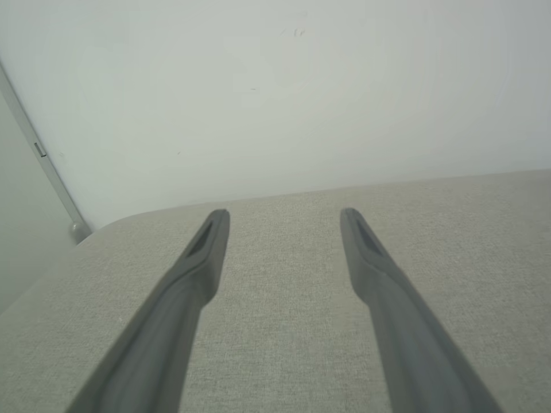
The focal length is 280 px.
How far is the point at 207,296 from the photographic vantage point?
87 mm

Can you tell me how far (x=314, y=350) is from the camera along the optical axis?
0.727ft

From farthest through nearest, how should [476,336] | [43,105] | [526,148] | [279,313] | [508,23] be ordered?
1. [43,105]
2. [526,148]
3. [508,23]
4. [279,313]
5. [476,336]

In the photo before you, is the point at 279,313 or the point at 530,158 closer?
the point at 279,313

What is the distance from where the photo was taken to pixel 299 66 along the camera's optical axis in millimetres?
556

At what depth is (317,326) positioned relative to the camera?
0.780ft

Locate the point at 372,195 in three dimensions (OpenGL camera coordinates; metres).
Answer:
(0.151, 0.018, -0.427)

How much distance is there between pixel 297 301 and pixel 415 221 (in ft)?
0.604

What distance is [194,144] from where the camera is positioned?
67.8cm

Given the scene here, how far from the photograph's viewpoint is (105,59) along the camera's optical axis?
23.75 inches

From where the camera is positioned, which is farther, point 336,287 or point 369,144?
point 369,144

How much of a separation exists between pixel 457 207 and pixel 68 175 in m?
0.910

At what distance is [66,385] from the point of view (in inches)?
9.33

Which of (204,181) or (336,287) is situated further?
(204,181)

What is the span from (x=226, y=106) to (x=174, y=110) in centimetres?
12.3

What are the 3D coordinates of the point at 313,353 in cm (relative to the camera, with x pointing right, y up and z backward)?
(3.0, -11.5, -21.9)

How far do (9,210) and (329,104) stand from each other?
76.1 centimetres

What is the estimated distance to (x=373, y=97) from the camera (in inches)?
22.23

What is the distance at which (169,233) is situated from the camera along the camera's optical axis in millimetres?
434

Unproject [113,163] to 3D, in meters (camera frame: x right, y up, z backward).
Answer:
(-0.415, 0.111, -0.738)

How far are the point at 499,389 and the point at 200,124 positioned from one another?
2.148ft

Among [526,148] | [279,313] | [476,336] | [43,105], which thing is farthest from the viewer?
[43,105]

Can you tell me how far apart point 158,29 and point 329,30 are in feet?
1.123
